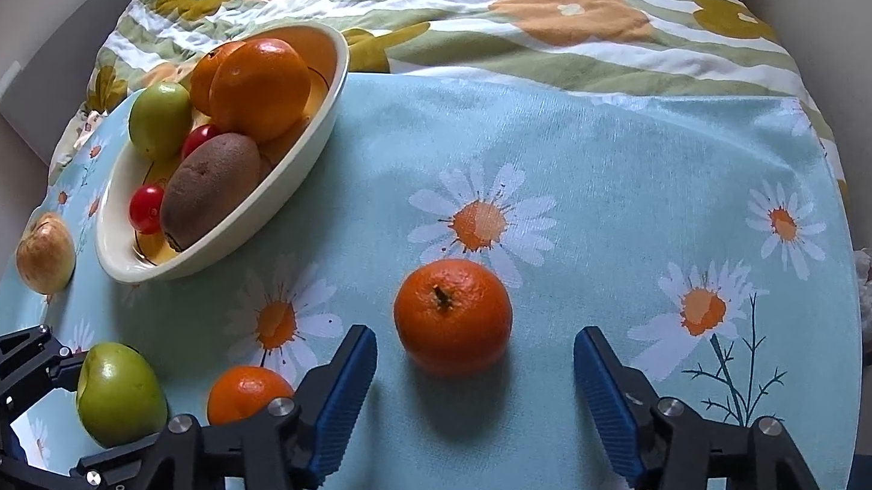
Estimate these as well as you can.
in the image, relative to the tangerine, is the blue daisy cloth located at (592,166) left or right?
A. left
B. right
B
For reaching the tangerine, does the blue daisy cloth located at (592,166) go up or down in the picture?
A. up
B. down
B
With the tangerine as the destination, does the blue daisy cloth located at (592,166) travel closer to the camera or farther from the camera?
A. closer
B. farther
A
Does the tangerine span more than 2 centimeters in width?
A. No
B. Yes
B
